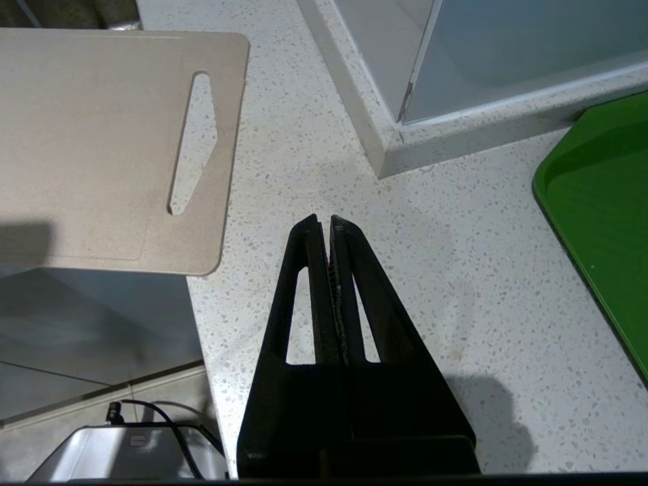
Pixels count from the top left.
Q1. Camera distance of the point at (592, 146)?
A1. ~379 mm

Q2. Camera distance of the point at (112, 337)?
A2. ~652 mm

Q3. Camera distance of the point at (362, 219)?
A3. ~360 mm

